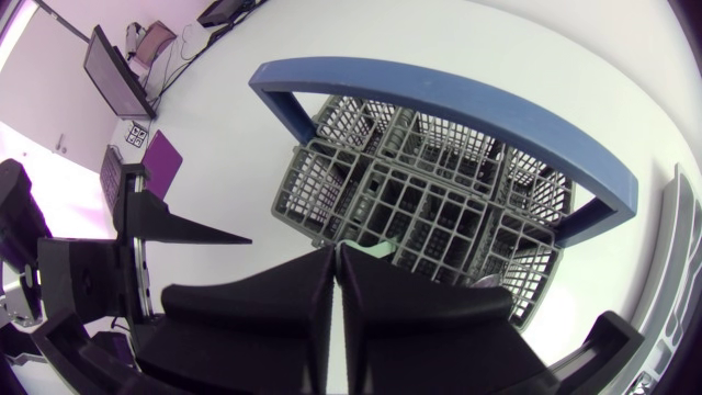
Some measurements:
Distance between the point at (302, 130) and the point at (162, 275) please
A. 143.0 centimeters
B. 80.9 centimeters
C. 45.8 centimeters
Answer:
C.
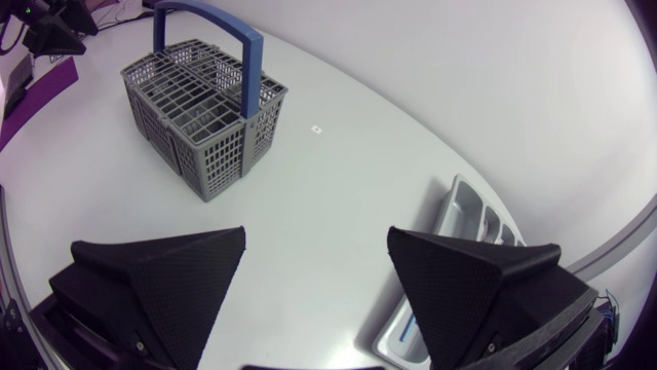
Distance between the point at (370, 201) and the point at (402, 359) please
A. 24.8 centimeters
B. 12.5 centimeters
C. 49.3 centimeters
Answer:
A.
